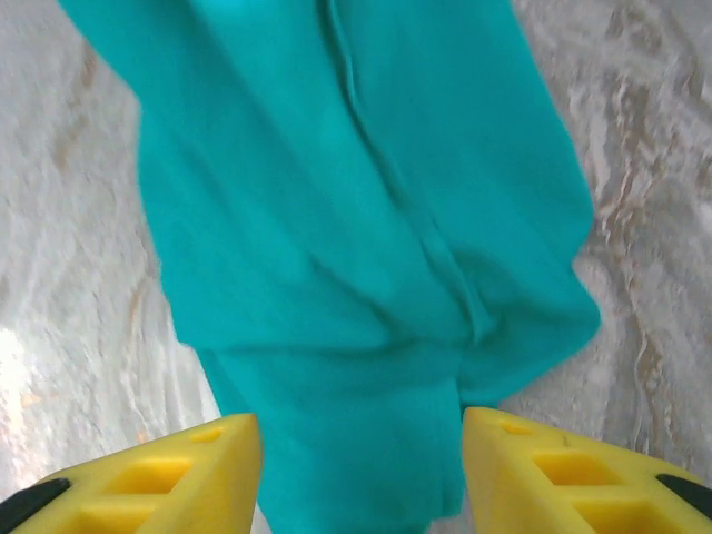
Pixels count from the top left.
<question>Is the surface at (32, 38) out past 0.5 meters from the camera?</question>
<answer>No</answer>
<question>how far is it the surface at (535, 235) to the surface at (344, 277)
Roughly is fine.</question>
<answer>Approx. 0.11 meters</answer>
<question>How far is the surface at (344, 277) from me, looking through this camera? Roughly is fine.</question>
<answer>Approx. 0.20 meters</answer>
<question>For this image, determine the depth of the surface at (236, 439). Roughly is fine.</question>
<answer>Approx. 0.08 meters</answer>
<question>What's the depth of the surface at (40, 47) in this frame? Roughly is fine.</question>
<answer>Approx. 0.24 meters</answer>
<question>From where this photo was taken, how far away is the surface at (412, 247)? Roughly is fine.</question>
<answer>Approx. 0.21 meters</answer>
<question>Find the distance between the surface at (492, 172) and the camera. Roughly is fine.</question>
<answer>Approx. 0.23 meters</answer>
